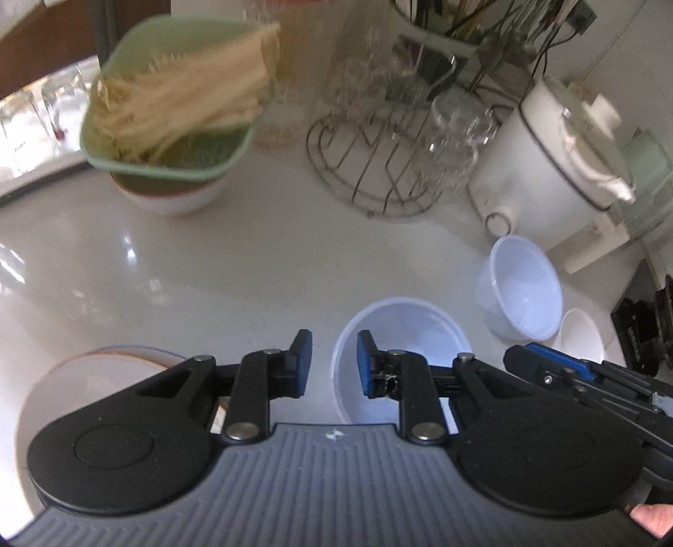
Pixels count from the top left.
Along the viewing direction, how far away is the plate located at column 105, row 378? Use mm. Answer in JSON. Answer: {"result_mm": 162}
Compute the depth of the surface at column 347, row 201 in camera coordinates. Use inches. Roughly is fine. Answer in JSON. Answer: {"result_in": 13}
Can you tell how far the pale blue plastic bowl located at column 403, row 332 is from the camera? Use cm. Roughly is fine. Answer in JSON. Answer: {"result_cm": 22}
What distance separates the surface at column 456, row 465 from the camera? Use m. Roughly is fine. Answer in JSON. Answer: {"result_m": 0.05}
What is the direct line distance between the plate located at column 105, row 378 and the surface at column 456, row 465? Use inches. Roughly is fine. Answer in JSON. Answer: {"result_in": 8}
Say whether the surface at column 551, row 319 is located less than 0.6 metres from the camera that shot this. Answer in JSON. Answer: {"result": true}
